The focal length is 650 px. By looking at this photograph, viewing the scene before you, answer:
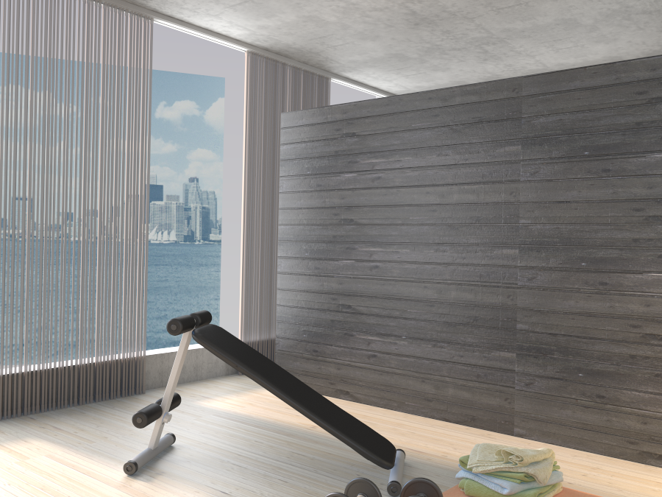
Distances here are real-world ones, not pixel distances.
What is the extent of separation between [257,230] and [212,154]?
1158 inches

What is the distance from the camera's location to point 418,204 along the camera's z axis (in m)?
4.32

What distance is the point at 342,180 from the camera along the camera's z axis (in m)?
4.74

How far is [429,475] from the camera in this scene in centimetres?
319

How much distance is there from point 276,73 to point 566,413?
3.68 metres

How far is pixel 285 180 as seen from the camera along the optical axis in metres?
5.10

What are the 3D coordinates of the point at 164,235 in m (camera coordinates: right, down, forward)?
(-8.51, -0.64, 33.30)

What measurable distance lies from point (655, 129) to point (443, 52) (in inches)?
97.2

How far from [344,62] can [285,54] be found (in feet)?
1.85

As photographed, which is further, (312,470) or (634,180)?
(634,180)

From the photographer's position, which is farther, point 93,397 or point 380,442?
point 93,397

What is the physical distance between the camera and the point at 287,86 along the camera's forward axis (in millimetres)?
5849

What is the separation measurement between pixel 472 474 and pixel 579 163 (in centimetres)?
182

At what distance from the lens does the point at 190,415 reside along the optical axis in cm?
418

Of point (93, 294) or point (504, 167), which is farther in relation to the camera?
point (93, 294)

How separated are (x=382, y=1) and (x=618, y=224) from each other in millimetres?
2145

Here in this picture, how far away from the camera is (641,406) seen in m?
3.44

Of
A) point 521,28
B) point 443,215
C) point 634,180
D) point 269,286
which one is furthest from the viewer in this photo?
point 269,286

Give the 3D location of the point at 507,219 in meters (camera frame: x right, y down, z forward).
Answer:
(1.06, -0.17, 3.92)

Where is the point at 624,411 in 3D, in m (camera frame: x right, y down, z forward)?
(1.57, 0.87, 3.49)

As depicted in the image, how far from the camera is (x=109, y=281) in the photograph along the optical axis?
4.51m

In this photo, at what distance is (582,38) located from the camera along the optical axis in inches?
200

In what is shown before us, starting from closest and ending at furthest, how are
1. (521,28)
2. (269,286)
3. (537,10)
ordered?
(537,10) → (521,28) → (269,286)
